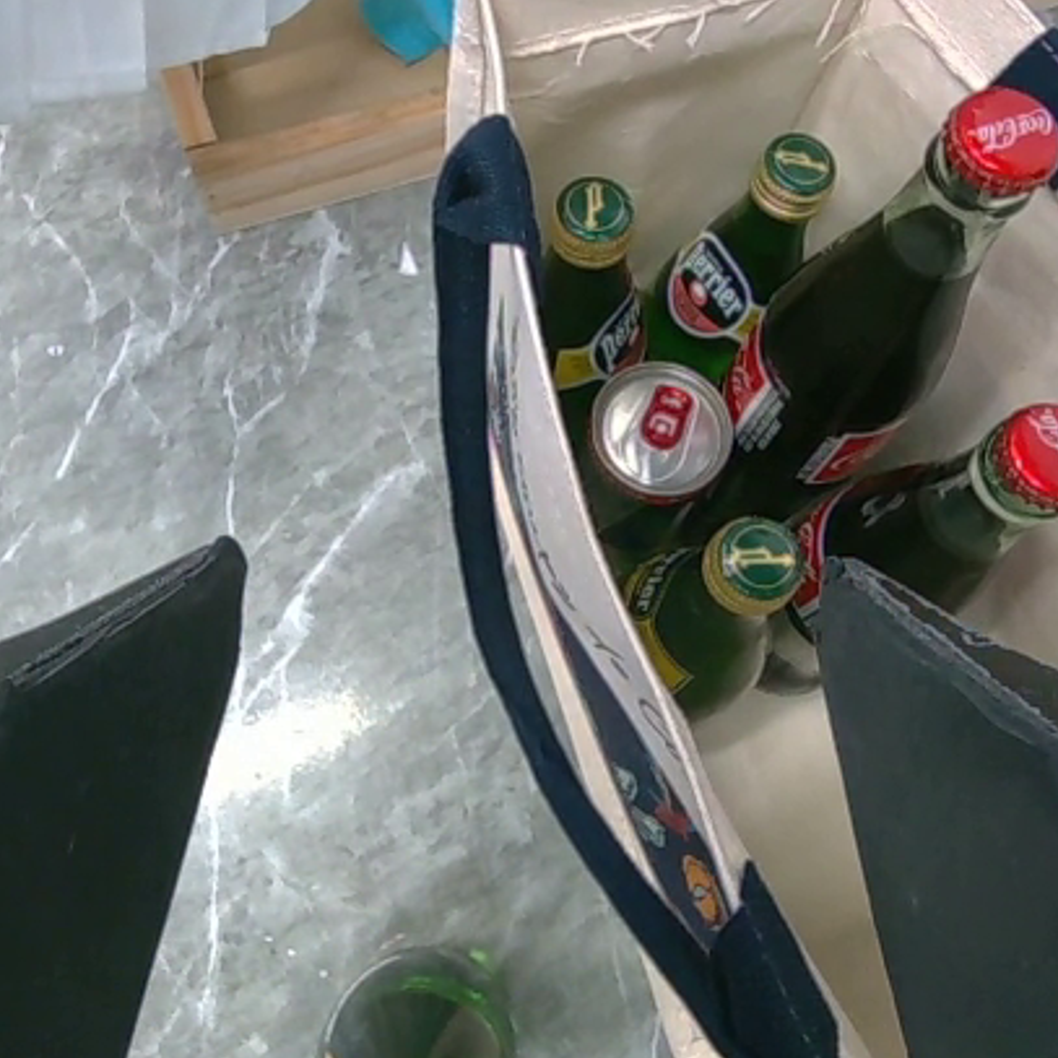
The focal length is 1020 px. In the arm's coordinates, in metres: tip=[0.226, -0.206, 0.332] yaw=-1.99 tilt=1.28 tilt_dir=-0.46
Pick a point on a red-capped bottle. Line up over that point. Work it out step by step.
Red-capped bottle: pixel (846, 352)
Spot straight below the gripper: (459, 779)
Error right in the picture ~ 0.102 m
Error up in the picture ~ 0.107 m
Picture right, in the arm's axes = (cos(yaw), sin(yaw)) = (cos(-1.99), sin(-1.99)) = (-0.407, -0.913)
Picture up, in the arm's axes = (-sin(yaw), cos(yaw)) = (0.913, -0.407)
Move = error right * picture right + error up * picture up = 0.102 * (-0.407, -0.913) + 0.107 * (0.913, -0.407) = (0.056, -0.137) m
Goal = tip + move = (0.226, -0.206) + (0.056, -0.137) = (0.282, -0.343) m
Length of the move = sqrt(0.056**2 + (-0.137)**2) = 0.148 m
Lined up already (within 0.02 m)? 0.148 >= 0.02, so no
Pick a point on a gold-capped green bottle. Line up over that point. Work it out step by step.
Gold-capped green bottle: pixel (708, 295)
Spot straight below the gripper: (459, 779)
Error right in the picture ~ 0.084 m
Error up in the picture ~ 0.173 m
Picture right, in the arm's axes = (cos(yaw), sin(yaw)) = (cos(-1.99), sin(-1.99)) = (-0.407, -0.913)
Picture up, in the arm's axes = (-sin(yaw), cos(yaw)) = (0.913, -0.407)
Move = error right * picture right + error up * picture up = 0.084 * (-0.407, -0.913) + 0.173 * (0.913, -0.407) = (0.124, -0.147) m
Goal = tip + move = (0.226, -0.206) + (0.124, -0.147) = (0.350, -0.353) m
Length of the move = sqrt(0.124**2 + (-0.147)**2) = 0.192 m
Lined up already (within 0.02 m)? 0.192 >= 0.02, so no
